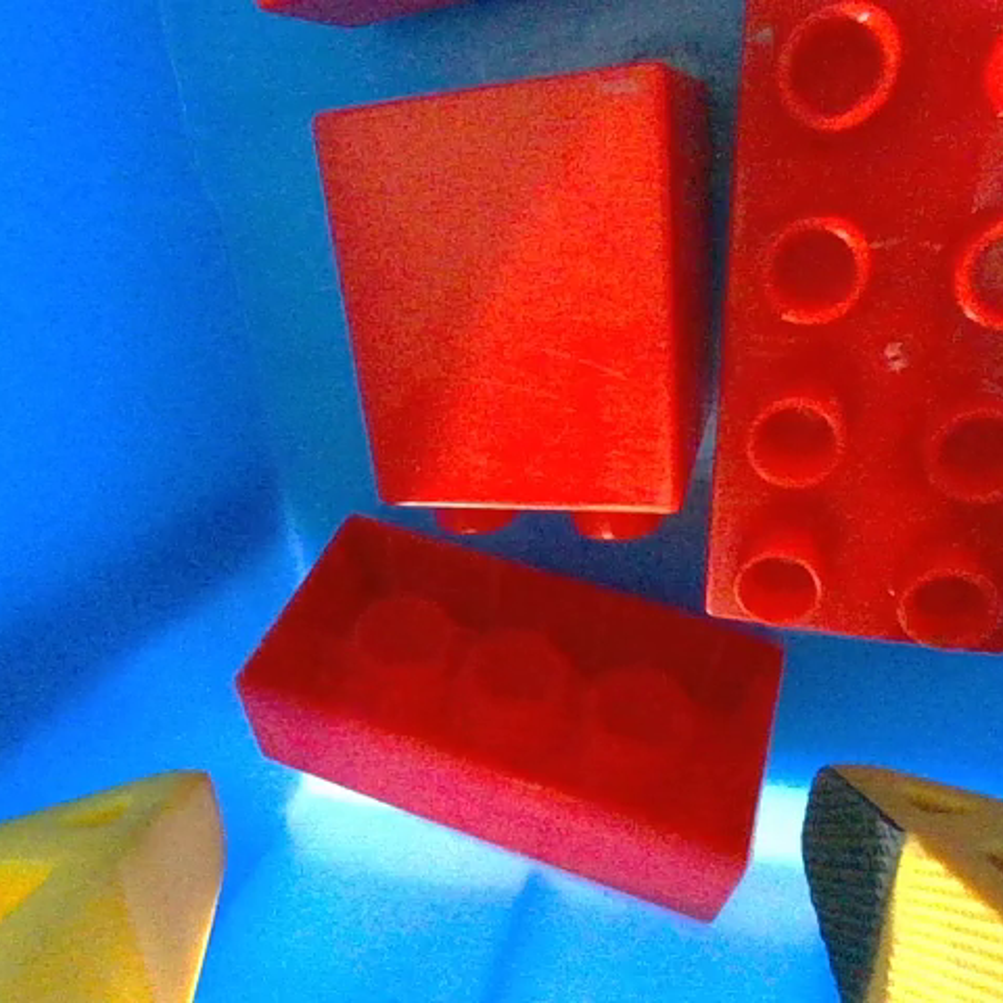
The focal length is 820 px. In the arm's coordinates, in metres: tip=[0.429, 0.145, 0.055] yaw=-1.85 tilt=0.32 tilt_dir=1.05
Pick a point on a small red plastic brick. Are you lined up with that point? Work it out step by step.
Small red plastic brick: at (561, 719)
Where the gripper would land: (515, 813)
Gap right in the picture ≈ 0.005 m
Gap up in the picture ≈ 0.012 m
Picture right, in the arm's axes = (cos(yaw), sin(yaw)) = (cos(-1.85), sin(-1.85)) = (-0.276, -0.961)
Picture up, in the arm's axes = (-sin(yaw), cos(yaw)) = (0.961, -0.276)
Move = gap right × picture right + gap up × picture up = 0.005 × (-0.276, -0.961) + 0.012 × (0.961, -0.276) = (0.010, -0.008) m
Goal = tip + move = (0.429, 0.145) + (0.010, -0.008) = (0.439, 0.137) m
Length of the move = √(0.010² + (-0.008)²) = 0.013 m
Lined up (within 0.02 m)? 0.013 < 0.02, so yes
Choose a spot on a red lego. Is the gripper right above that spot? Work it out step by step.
Red lego: at (937, 155)
Where the gripper would land: (515, 813)
Gap right in the picture ≈ 0.034 m
Gap up in the picture ≈ 0.068 m
Picture right, in the arm's axes = (cos(yaw), sin(yaw)) = (cos(-1.85), sin(-1.85)) = (-0.276, -0.961)
Picture up, in the arm's axes = (-sin(yaw), cos(yaw)) = (0.961, -0.276)
Move = gap right × picture right + gap up × picture up = 0.034 × (-0.276, -0.961) + 0.068 × (0.961, -0.276) = (0.056, -0.051) m
Goal = tip + move = (0.429, 0.145) + (0.056, -0.051) = (0.485, 0.094) m
Length of the move = √(0.056² + (-0.051)²) = 0.076 m
Lined up (within 0.02 m)? 0.076 ≥ 0.02, so no
